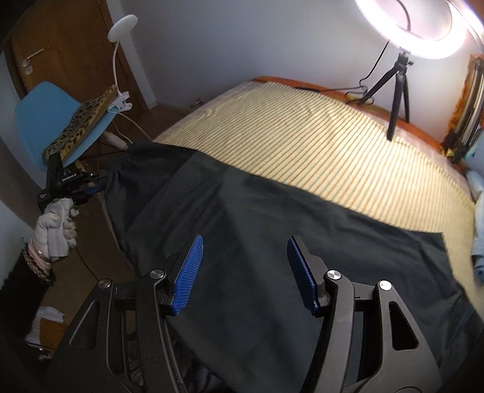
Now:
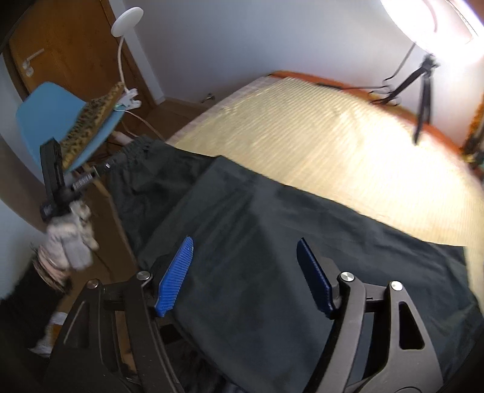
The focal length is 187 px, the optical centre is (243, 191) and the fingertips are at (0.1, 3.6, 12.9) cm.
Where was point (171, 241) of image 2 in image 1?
[149, 225]
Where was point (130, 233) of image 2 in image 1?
[114, 220]
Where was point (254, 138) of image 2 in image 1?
[231, 136]
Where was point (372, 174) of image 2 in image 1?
[341, 165]
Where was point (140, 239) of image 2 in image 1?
[123, 225]
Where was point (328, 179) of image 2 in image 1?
[296, 170]
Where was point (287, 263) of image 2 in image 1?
[252, 246]
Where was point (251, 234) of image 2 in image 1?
[219, 217]
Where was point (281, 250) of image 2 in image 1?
[245, 232]
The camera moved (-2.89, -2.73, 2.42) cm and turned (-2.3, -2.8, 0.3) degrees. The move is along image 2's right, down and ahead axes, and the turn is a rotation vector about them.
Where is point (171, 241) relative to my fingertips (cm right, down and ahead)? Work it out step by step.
Same point in image 1: (149, 225)
Lens distortion: large, but it has little effect on this depth
Corrected for the turn = (149, 225) rotated by (2.3, 2.8, -0.3) degrees = (161, 217)
Shift in y = 217 - 241 = -24 px
Pixels from centre = 217 - 191 = 26 px
Depth = (focal length * move down - pixels from centre * move ahead) / shift = (187 * (-2.73) - 26 * 2.42) / (-24) = (-510.51 - 62.92) / (-24) = -573.43 / (-24) = 23.9 cm
Right of the camera: about -10.1 cm
Down from the camera: about 7.0 cm
Offset = (right, down, depth) - fingertips = (-10.1, 7.0, 23.9) - (0.1, 3.6, 12.9) = (-10.2, 3.4, 11.0) cm
If I closed now, would that point be between the fingertips? no
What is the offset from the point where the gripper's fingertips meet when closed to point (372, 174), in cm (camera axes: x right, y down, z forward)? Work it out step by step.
Same point in image 1: (341, 165)
Lens distortion: too large to triangulate
Estimated depth: about 23.7 cm
Right of the camera: about 20.0 cm
Down from the camera: about -2.7 cm
Offset = (right, down, depth) - fingertips = (20.0, -2.7, 23.7) - (0.1, 3.6, 12.9) = (19.9, -6.3, 10.8) cm
If I closed now, would that point be between the fingertips? no
